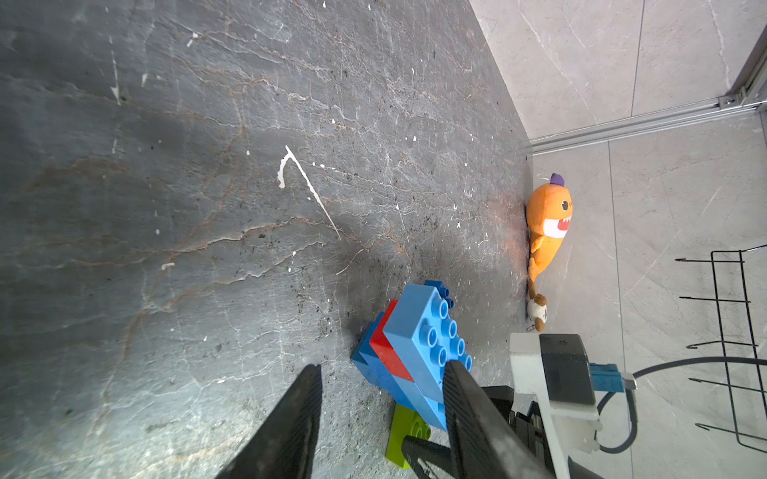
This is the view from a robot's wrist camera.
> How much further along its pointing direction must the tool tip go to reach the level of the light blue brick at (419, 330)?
About 0.035 meters, forward only.
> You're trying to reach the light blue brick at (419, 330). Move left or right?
That's right.
